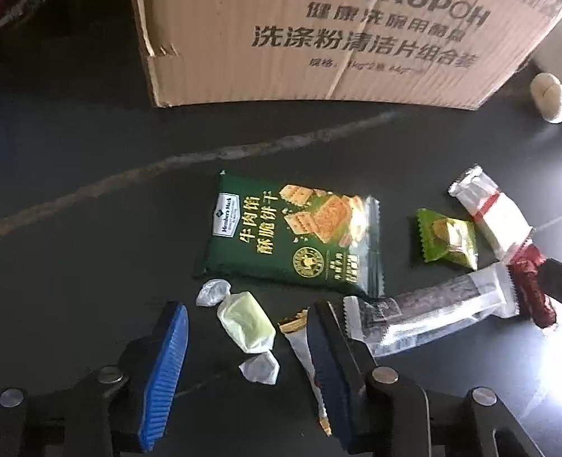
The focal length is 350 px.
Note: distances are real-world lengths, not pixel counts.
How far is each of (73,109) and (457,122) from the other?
259 millimetres

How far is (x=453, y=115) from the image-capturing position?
0.726 feet

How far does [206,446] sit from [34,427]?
0.09 metres

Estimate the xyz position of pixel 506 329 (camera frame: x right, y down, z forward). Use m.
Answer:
(0.140, 0.061, 0.173)

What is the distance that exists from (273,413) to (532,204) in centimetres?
23.0

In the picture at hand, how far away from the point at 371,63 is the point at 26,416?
205 millimetres

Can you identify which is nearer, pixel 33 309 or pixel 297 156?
pixel 33 309

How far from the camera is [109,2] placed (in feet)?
0.68

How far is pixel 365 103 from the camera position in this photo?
20.7cm

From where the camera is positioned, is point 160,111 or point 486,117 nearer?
point 160,111

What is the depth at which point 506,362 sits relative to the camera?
6.53 inches

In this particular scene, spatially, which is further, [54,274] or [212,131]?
[212,131]

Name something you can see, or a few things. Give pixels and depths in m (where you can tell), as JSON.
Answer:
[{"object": "dark green cracker packet", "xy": [296, 235], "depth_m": 0.157}, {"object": "red band", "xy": [487, 206]}, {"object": "slim gold-tipped sachet", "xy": [299, 339]}, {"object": "small lime-green packet", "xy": [447, 243], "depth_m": 0.168}, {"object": "pale green twist-wrapped candy", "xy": [246, 323], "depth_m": 0.142}]

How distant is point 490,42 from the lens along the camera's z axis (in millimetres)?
150

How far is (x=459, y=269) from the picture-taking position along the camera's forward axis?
17.9 centimetres

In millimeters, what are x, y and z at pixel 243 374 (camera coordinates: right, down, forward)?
(-15, 64, 141)

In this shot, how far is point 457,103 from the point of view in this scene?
0.21 metres

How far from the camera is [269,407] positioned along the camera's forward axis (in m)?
0.14
